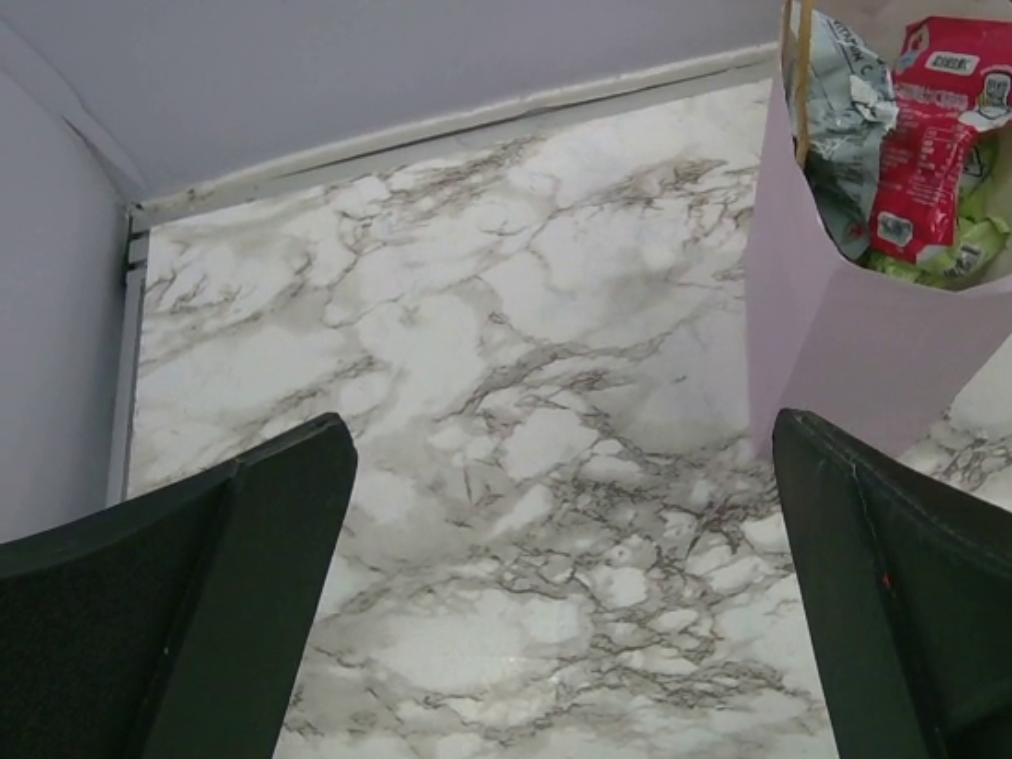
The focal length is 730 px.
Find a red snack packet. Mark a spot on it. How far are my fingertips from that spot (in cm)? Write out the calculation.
Where the fingertips would meet: at (561, 427), depth ≈ 14.9 cm
Red snack packet: at (968, 74), depth ≈ 29.7 cm
Ahead = object depth − fingertip depth = 29.7 − 14.9 = 14.8 cm
Right of the fingertips ≈ 16.2 cm
Down from the fingertips ≈ -12.8 cm
Straight-line distance = √(ahead² + right² + down²) = √(14.8² + 16.2² + (-12.8)²) = 25.4 cm
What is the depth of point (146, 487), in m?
0.452
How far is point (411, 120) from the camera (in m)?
0.580
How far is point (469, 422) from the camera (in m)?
0.452
